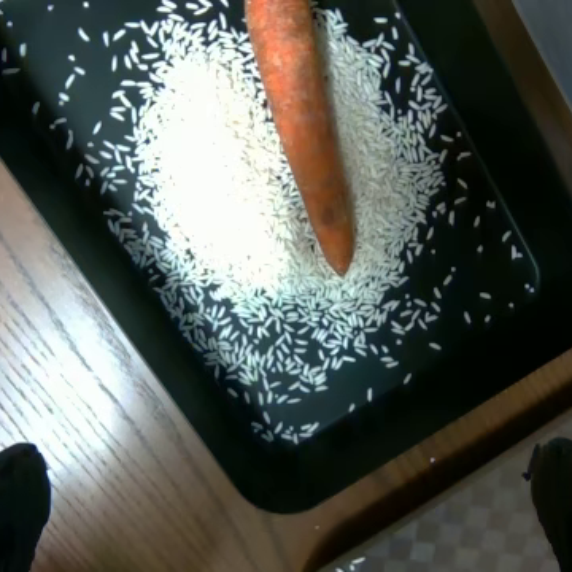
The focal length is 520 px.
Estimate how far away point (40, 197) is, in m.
0.217
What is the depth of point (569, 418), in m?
0.272
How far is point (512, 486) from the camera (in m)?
0.276
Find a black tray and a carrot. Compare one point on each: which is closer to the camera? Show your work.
Black tray: pixel (285, 475), depth ≈ 25.1 cm
Carrot: pixel (280, 26), depth ≈ 20.4 cm
Compare the depths: 20.4 < 25.1
Closer to the camera: carrot
